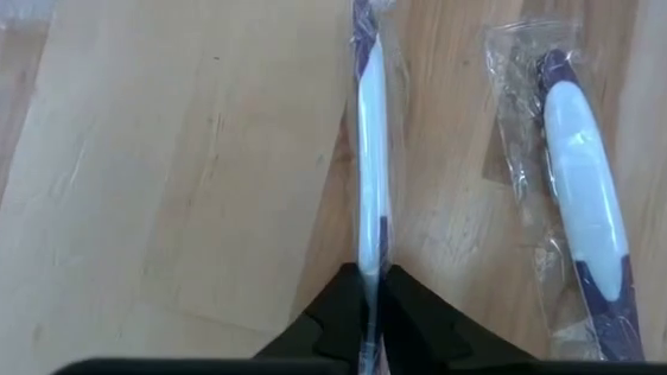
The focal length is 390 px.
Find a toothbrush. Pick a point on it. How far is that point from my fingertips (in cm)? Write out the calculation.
Where the fingertips would meet: pixel (373, 280), depth ~ 10.9 cm
Toothbrush: pixel (578, 165), depth ~ 9.1 cm
Forward = object depth - fingertip depth = 9.1 - 10.9 = -1.8 cm
Right of the fingertips ~ 4.7 cm
Down from the fingertips ~ -3.0 cm
Distance = sqrt(forward**2 + right**2 + down**2) = sqrt((-1.8)**2 + 4.7**2 + (-3.0)**2) = 5.9 cm
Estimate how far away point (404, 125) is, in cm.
9.2
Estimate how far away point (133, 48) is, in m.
0.09
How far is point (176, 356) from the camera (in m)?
0.09
